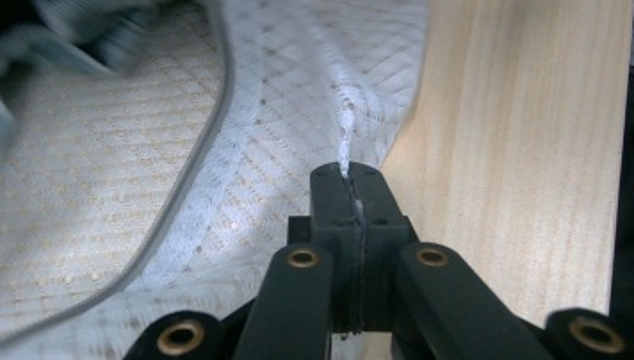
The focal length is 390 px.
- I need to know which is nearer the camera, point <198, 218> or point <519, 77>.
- point <198, 218>
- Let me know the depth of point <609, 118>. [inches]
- ~4.7 inches
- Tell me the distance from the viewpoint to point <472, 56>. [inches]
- ~5.1 inches
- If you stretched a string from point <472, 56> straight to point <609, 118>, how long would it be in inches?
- ~1.8 inches
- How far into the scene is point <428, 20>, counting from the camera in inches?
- ~4.8 inches
